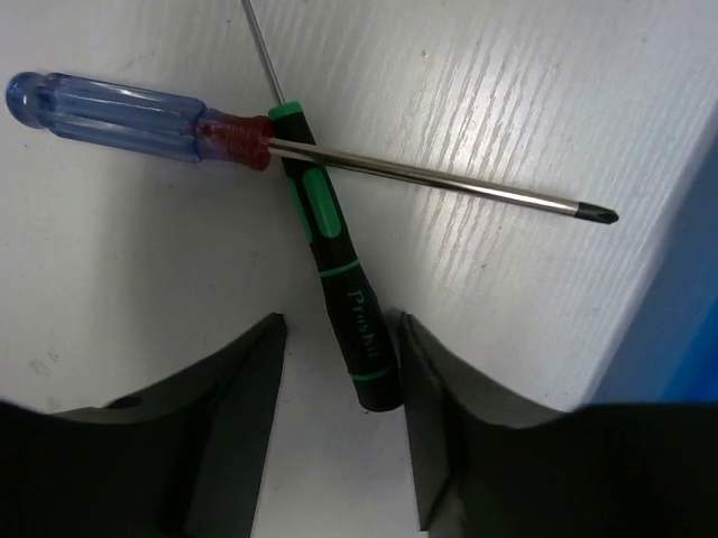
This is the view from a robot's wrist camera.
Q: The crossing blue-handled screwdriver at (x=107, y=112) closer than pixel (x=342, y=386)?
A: Yes.
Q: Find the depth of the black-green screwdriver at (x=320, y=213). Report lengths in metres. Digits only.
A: 0.128
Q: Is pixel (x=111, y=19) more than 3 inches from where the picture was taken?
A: Yes.
